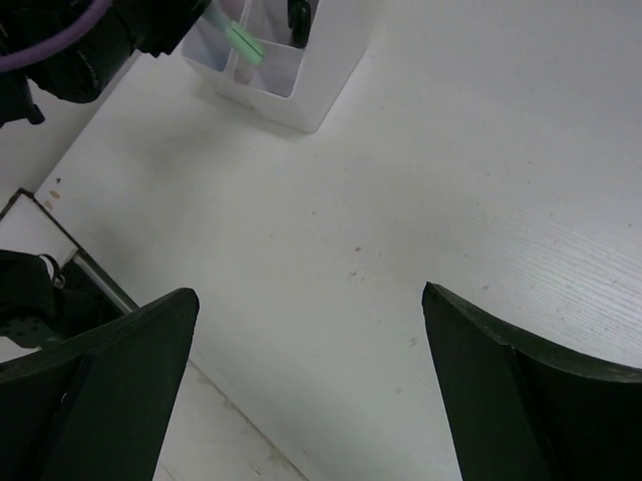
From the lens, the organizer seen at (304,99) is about 0.435 meters away.
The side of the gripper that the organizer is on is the left.
